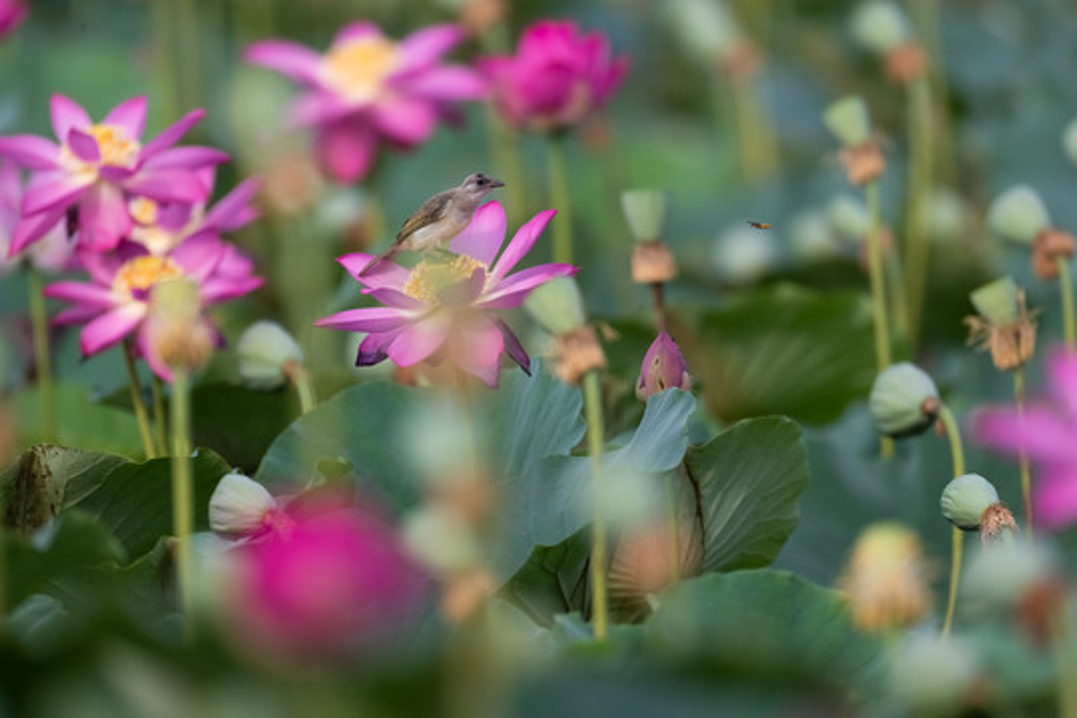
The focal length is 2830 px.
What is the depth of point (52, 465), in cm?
217.2
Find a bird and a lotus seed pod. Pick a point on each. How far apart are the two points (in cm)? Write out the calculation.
Bird: pixel (439, 218), depth ≈ 220.7 cm
Lotus seed pod: pixel (904, 401), depth ≈ 234.1 cm
Difference in the image plane ≈ 40.6 cm
Depth difference = 234.1 - 220.7 = 13.4 cm
Straight-line distance = √(difference in the image plane² + depth difference²) = √(40.6² + 13.4²) = 42.8 cm
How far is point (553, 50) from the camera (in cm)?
311.5
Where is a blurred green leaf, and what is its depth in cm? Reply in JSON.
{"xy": [766, 629], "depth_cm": 197.9}
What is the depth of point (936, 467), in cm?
270.1
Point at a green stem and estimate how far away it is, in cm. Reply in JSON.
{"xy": [182, 495], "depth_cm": 176.6}
